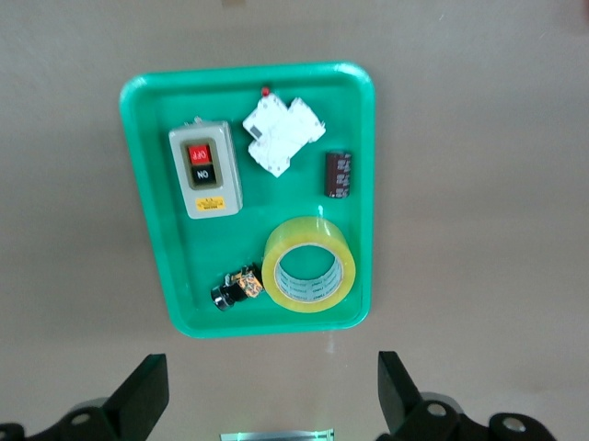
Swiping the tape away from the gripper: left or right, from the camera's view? right
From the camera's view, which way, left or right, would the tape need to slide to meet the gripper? left
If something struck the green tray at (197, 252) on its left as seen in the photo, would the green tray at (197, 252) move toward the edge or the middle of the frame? the middle
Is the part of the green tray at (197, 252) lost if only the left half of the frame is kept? no
